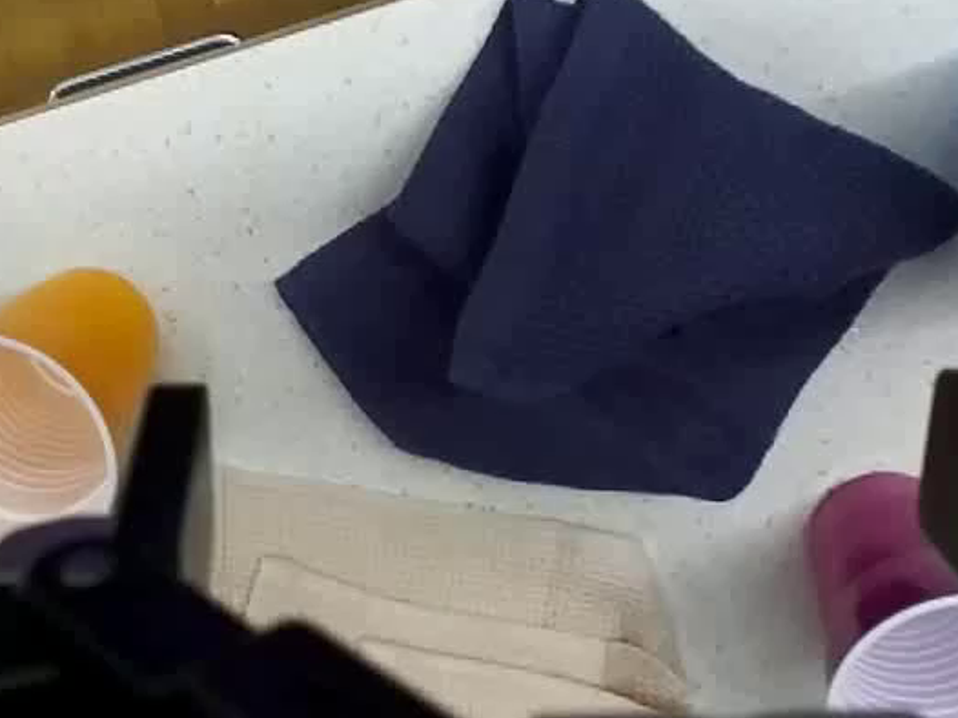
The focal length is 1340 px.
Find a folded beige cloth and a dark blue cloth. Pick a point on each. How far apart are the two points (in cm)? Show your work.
Folded beige cloth: pixel (454, 571), depth ~ 56.5 cm
Dark blue cloth: pixel (652, 223), depth ~ 45.9 cm
Offset across the image ~ 15.3 cm
Depth offset = 56.5 - 45.9 = 10.6 cm
Distance = sqrt(offset across the image**2 + depth offset**2) = sqrt(15.3**2 + 10.6**2) = 18.6 cm
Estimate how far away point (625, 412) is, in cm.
50.1
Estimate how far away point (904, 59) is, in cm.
48.6
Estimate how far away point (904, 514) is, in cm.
49.9
